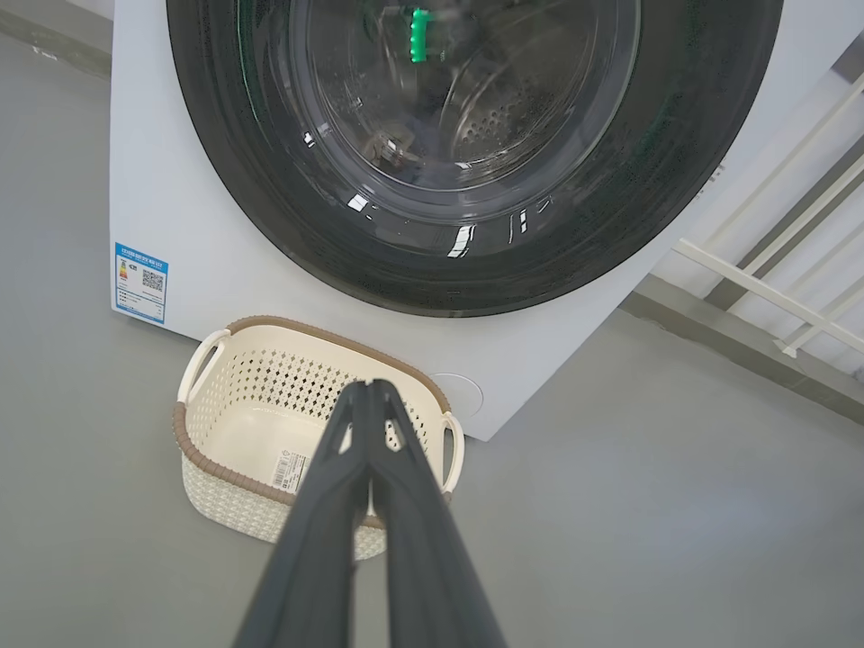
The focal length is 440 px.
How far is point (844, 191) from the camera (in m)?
1.13
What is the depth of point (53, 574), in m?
0.37
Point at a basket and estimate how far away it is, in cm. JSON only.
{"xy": [272, 367], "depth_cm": 54.8}
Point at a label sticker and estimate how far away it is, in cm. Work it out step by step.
Position in the image: (140, 271)
Opposite edges: (116, 281), (166, 285)
Apparent size = sqrt((166 - 116)^2 + (285 - 281)^2) = 50 px
Actual size: about 6.5 cm
Depth = focal length * actual size / apparent size = 440 * 6.5 / 50 = 57.2 cm
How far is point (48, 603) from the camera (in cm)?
35.4
